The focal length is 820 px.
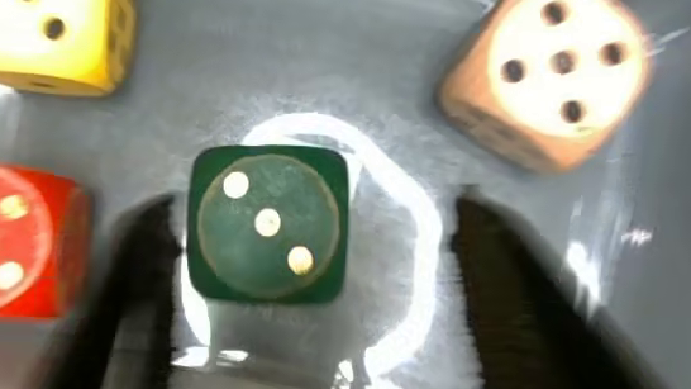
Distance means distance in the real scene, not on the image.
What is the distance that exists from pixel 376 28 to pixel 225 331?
0.420 ft

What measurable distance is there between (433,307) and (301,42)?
11.3 centimetres

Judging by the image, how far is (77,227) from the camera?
0.949 ft

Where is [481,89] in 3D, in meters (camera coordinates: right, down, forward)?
(0.042, -0.033, 0.273)

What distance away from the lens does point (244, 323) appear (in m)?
0.31

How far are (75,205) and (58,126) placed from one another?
3.7 centimetres

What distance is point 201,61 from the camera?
1.016ft

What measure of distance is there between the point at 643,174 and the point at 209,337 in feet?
0.56

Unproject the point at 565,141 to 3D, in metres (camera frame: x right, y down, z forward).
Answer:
(0.069, -0.017, 0.274)

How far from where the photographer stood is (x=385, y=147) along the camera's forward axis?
1.038 feet

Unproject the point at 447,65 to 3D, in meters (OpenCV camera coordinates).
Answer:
(0.037, -0.048, 0.317)

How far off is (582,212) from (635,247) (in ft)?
0.07

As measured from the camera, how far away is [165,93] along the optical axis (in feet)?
1.01

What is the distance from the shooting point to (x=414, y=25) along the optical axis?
1.039 ft

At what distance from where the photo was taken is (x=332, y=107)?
1.030ft

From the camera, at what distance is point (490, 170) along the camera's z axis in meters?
0.32

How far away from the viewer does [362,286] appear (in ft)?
1.04

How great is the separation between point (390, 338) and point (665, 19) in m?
0.15
